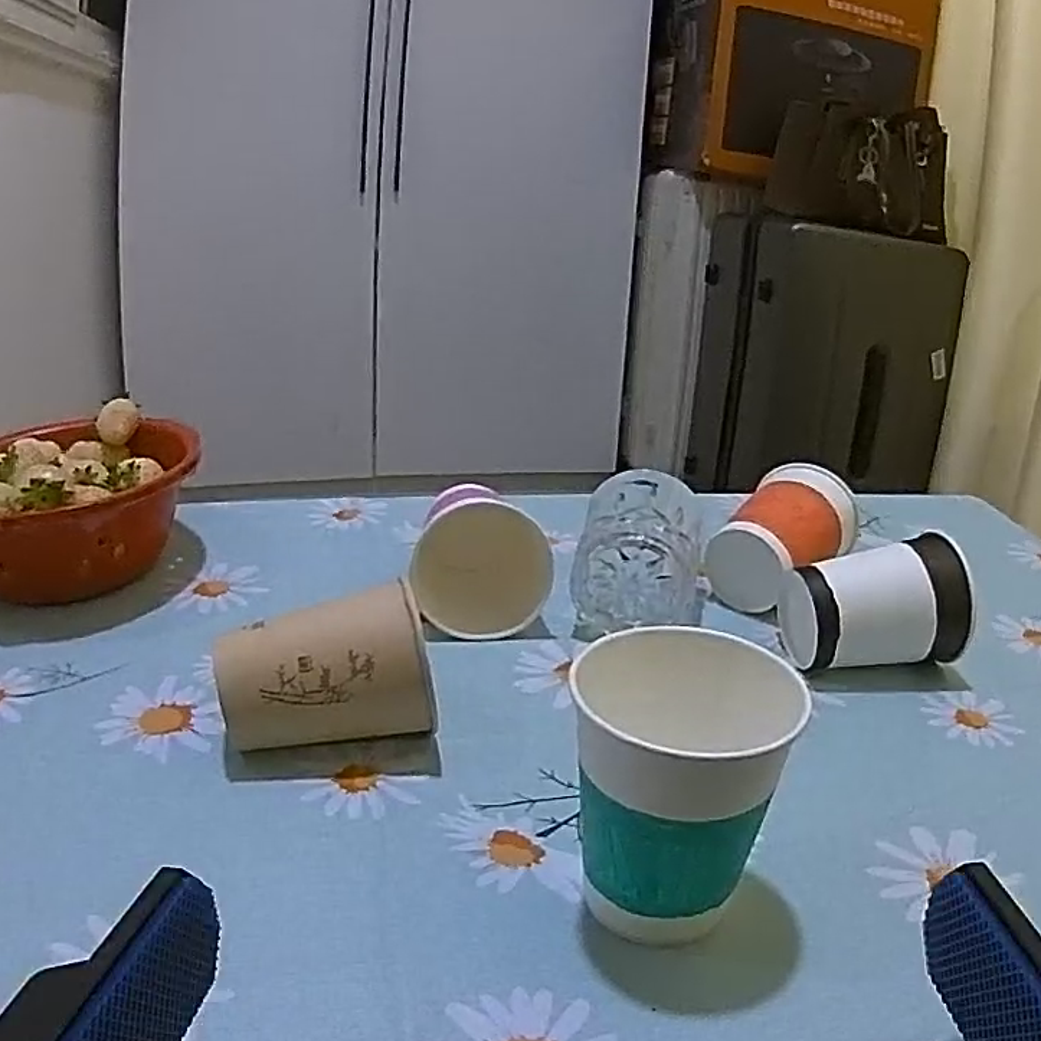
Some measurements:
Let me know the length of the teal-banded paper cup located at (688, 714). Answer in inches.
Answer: 4.1 in end to end.
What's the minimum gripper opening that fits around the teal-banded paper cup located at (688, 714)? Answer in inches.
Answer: Something like 2.4 in.
